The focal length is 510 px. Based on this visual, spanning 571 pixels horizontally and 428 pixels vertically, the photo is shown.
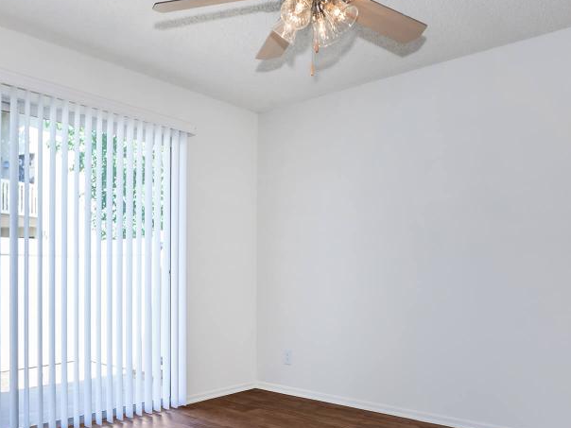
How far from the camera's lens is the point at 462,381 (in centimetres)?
351

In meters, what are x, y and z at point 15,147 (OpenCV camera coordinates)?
(-1.69, -0.40, 3.22)

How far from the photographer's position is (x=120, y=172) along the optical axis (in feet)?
12.5

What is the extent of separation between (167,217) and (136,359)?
1.14 metres

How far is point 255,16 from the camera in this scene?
10.3 feet

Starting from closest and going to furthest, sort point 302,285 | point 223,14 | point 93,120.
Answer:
1. point 223,14
2. point 93,120
3. point 302,285

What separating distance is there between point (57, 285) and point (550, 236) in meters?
3.23

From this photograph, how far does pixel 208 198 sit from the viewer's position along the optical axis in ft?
14.8

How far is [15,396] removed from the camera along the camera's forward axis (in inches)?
120

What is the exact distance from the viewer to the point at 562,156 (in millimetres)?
3327

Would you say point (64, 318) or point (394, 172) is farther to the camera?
point (394, 172)

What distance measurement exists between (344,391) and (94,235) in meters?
2.34

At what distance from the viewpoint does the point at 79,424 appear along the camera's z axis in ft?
11.1

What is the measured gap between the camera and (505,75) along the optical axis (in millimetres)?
3607

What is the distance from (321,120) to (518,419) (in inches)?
110

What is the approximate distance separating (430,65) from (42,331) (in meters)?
3.29

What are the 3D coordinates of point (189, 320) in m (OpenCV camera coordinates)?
(-0.82, 0.92, 4.23)

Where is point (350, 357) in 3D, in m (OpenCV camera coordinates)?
(0.53, 1.20, 4.13)

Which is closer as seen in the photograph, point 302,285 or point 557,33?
point 557,33

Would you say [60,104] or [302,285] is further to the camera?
[302,285]

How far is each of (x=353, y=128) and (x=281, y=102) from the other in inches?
29.9

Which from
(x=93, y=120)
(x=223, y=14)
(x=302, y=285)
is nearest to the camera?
(x=223, y=14)

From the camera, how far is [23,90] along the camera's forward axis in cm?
333
